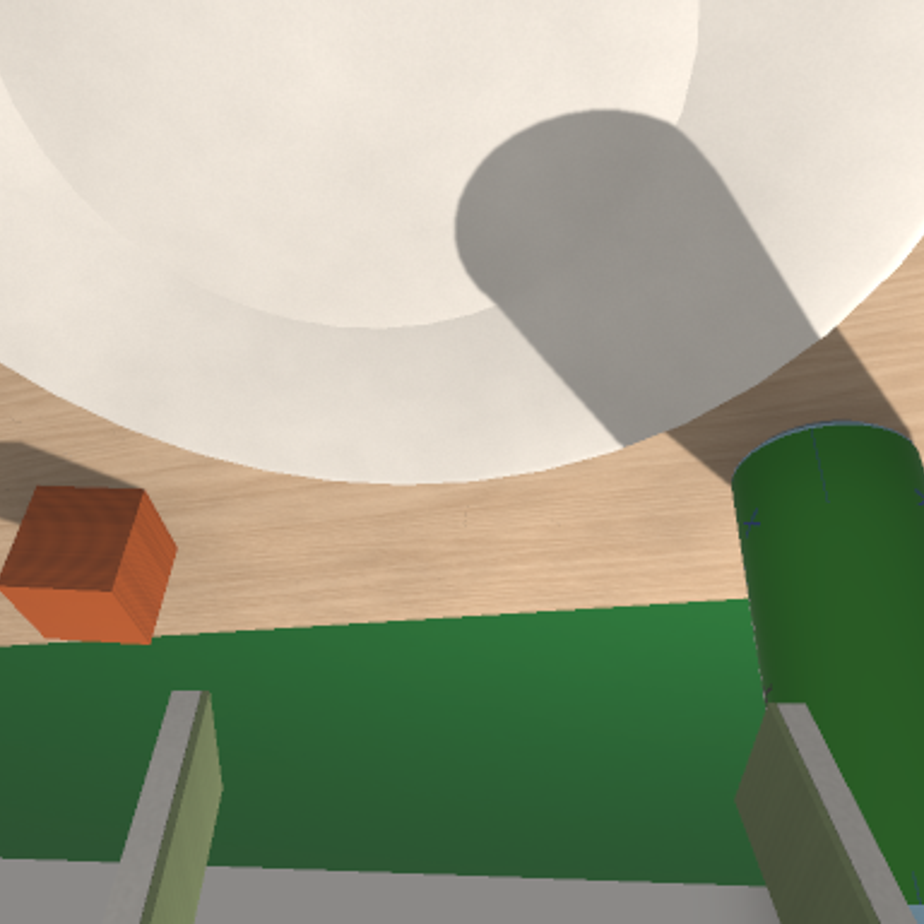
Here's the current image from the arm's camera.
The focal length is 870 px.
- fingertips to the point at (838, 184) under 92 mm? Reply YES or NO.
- NO
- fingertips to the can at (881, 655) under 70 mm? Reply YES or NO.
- NO
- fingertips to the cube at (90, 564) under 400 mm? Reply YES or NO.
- YES
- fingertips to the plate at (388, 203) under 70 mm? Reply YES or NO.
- NO
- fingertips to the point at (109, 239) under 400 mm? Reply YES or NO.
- YES
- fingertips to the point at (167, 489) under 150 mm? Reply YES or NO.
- NO
